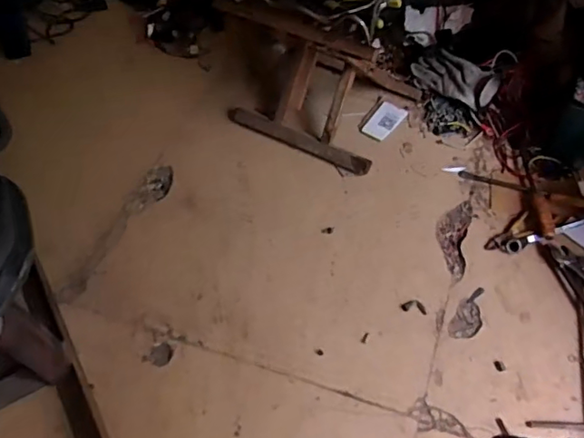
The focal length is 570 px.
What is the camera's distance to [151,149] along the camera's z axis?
3.823ft

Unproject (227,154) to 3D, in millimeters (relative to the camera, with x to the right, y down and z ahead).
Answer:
(-124, -128, 1130)

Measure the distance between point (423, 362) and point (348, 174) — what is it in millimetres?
376

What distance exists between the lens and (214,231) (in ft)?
3.424

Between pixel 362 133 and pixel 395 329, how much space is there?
16.26 inches

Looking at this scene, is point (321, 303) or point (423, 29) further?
point (423, 29)

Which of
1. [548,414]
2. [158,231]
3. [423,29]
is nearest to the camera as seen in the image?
[548,414]

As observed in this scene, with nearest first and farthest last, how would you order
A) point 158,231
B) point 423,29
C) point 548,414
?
point 548,414 < point 158,231 < point 423,29

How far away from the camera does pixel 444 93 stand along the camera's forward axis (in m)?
1.158

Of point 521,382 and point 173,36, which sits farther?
point 173,36

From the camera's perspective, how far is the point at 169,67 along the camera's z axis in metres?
1.310

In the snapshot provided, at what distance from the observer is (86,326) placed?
960 mm

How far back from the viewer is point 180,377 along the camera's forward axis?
907 millimetres

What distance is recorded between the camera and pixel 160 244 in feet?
3.423

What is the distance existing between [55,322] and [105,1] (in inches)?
33.82

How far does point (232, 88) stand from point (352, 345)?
2.062 feet

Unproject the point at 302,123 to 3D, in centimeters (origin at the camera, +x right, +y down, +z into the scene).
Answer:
(2.2, -19.4, 114.3)

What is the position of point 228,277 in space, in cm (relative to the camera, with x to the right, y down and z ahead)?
(-10.2, 9.6, 98.7)

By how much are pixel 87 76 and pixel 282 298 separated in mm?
709

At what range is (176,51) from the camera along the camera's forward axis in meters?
1.334

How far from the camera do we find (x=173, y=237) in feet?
3.438

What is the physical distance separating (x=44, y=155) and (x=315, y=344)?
64.7 centimetres

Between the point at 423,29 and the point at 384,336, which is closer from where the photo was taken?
the point at 384,336
